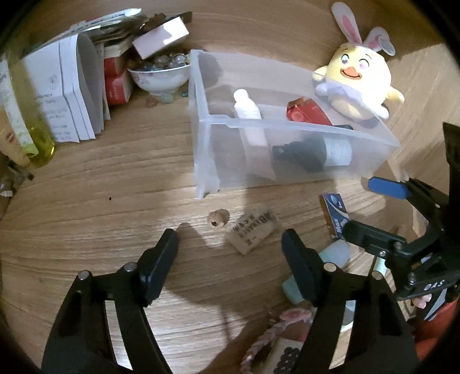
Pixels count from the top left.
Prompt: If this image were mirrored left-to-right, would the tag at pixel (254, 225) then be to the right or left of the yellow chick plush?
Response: Right

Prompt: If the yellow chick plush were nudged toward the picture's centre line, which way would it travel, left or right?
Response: Left

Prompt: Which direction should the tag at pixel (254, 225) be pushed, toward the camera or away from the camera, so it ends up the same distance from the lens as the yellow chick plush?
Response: Away from the camera

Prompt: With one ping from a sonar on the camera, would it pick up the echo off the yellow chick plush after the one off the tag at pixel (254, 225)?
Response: Yes

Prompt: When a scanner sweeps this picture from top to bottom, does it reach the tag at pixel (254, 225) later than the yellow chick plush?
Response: Yes

